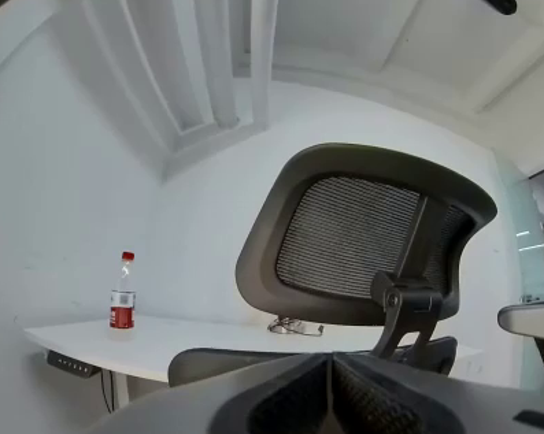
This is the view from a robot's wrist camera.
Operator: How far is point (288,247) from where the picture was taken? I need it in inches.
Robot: ~8.4in
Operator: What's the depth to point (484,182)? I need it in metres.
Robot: ~1.173m
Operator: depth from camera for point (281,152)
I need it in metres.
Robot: ~1.200m
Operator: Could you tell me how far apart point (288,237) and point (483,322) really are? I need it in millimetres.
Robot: ~1585mm
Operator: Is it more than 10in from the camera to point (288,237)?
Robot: No
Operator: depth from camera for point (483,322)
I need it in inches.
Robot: ~30.7in
